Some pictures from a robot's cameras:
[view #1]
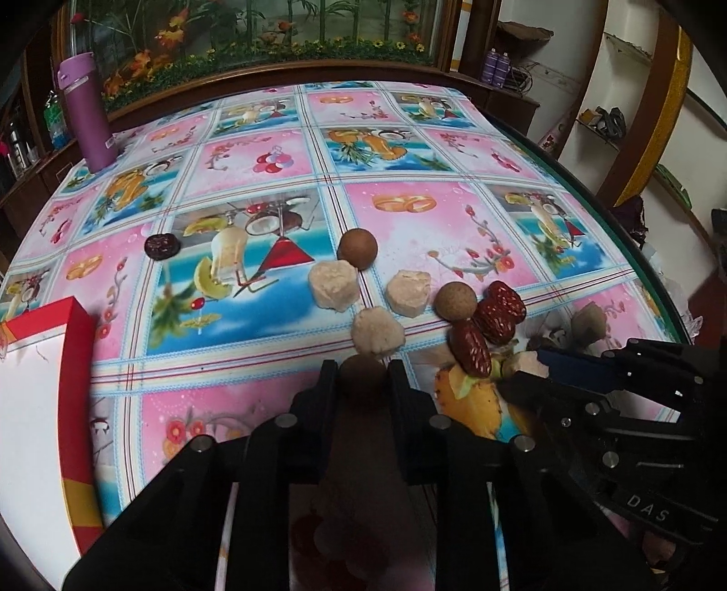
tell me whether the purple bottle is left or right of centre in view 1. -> right
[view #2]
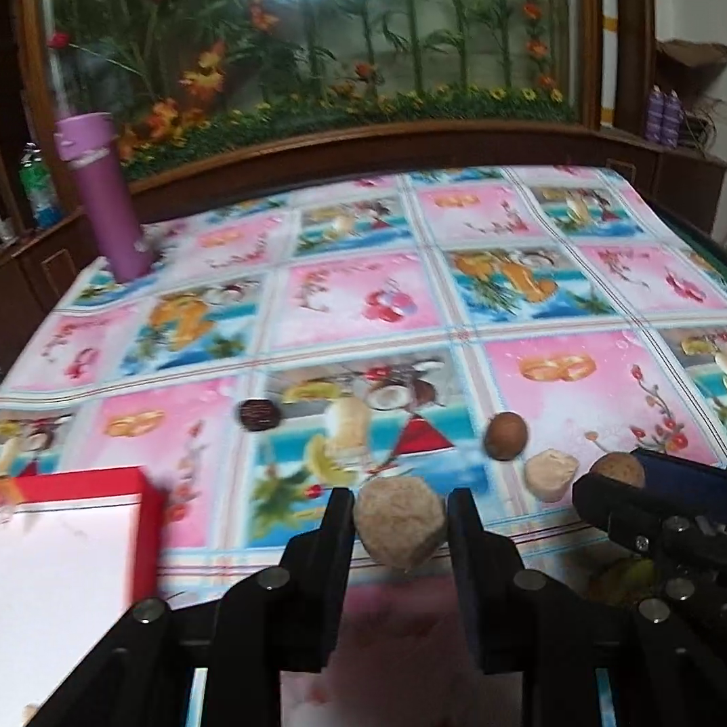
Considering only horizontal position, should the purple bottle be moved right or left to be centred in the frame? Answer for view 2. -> right
